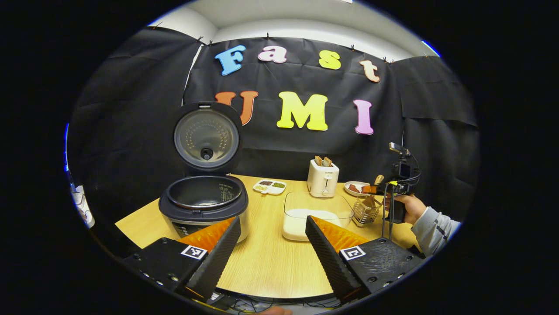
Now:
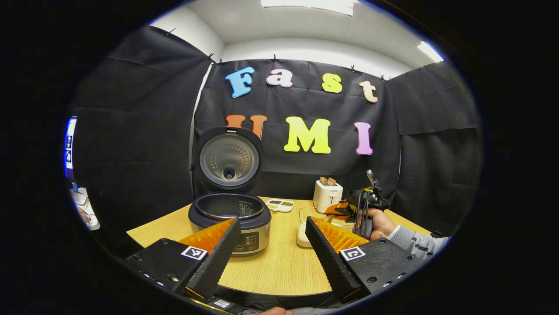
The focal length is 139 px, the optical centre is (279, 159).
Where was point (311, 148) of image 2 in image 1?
[306, 124]
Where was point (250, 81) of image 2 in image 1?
[240, 58]
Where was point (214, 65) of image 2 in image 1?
[204, 47]
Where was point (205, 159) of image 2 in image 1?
[180, 138]
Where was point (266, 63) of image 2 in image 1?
[258, 41]
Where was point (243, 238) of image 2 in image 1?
hidden
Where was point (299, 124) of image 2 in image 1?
[293, 99]
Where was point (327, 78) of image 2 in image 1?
[325, 55]
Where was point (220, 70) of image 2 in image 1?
[210, 51]
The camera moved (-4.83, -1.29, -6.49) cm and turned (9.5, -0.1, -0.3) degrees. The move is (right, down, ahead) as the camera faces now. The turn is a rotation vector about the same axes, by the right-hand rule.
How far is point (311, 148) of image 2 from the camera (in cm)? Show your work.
Match in image 1: (306, 124)
Lens distortion: too large to triangulate
Estimated depth ≈ 98.4 cm
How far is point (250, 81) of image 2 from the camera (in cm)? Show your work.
Match in image 1: (240, 58)
Lens distortion: too large to triangulate
Estimated depth ≈ 97.6 cm
